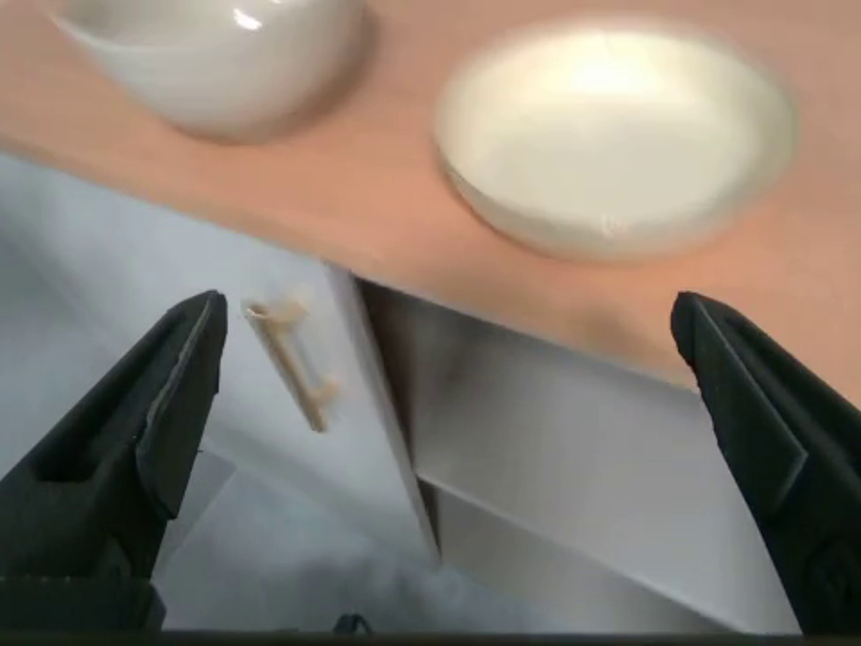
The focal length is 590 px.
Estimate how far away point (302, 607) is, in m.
0.912
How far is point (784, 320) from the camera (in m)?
0.203
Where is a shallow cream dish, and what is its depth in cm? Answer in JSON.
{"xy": [610, 124], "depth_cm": 28.1}
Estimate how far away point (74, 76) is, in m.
0.416
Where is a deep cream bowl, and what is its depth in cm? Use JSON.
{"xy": [214, 52], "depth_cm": 25.4}
